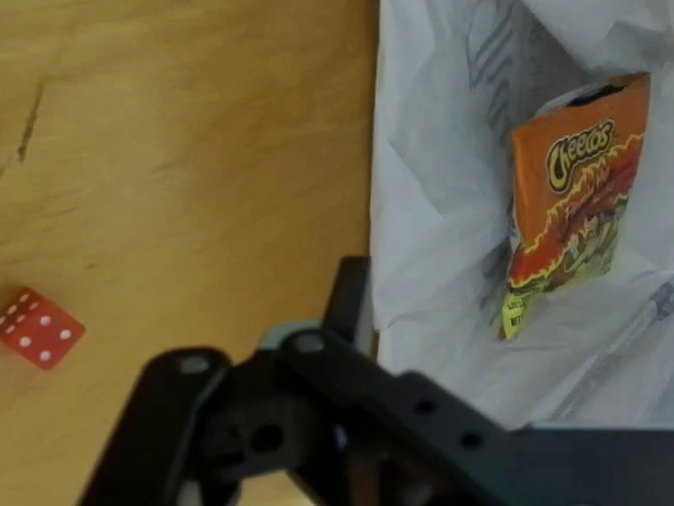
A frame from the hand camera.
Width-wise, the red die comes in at 20 mm.
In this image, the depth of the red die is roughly 171 mm.
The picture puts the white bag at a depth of 289 mm.
